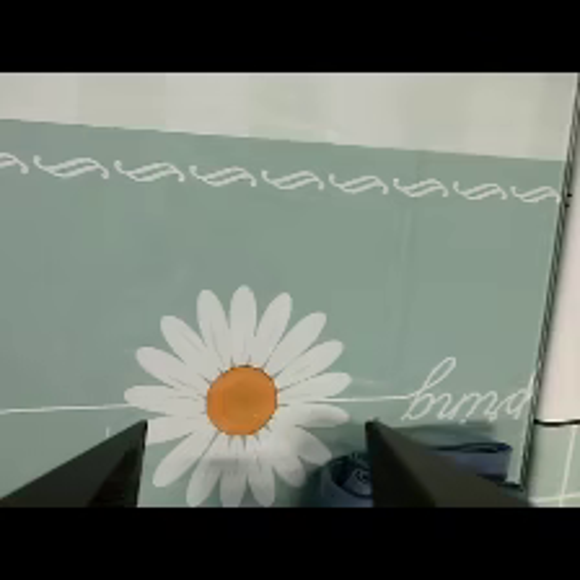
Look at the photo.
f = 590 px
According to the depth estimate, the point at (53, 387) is 28.8 centimetres from the camera.
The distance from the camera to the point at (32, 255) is 27.6 centimetres.
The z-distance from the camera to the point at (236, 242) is 29.8 centimetres.
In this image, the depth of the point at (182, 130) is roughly 28.2 centimetres.
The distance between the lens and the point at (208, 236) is 29.4 centimetres.
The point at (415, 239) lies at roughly 32.1 centimetres from the camera.
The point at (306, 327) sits 31.4 centimetres from the camera.
